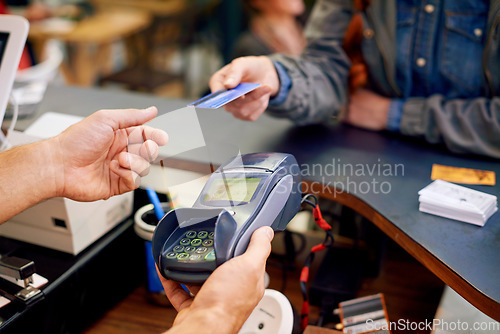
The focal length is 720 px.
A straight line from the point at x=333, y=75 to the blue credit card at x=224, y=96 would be 31.9 centimetres long.
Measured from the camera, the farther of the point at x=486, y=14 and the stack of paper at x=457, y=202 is the point at x=486, y=14.
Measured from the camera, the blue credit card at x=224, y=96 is 80.3 centimetres away.
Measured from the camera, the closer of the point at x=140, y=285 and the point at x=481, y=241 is the point at x=481, y=241.
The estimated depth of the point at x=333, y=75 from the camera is 107.6 centimetres.
